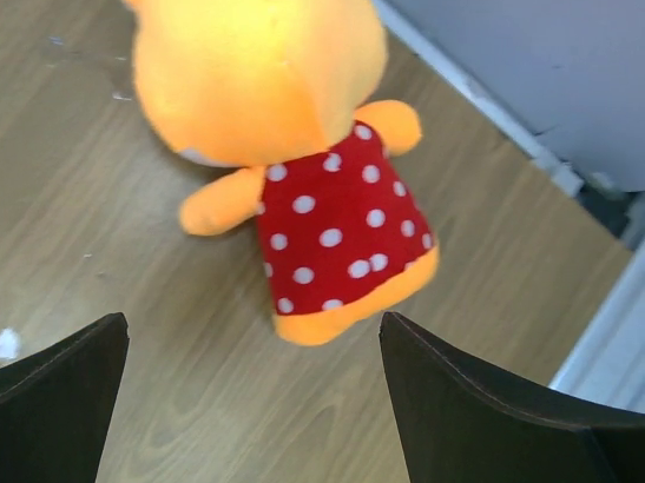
would 1 in of forward travel leave the gripper short of the red polka-dot outfit
Yes or no?
Yes
What is the Euclidean distance from the gripper fingertips to the yellow toy, in inches?
4
The gripper must shift which way to line up with the red polka-dot outfit, left or right?
right
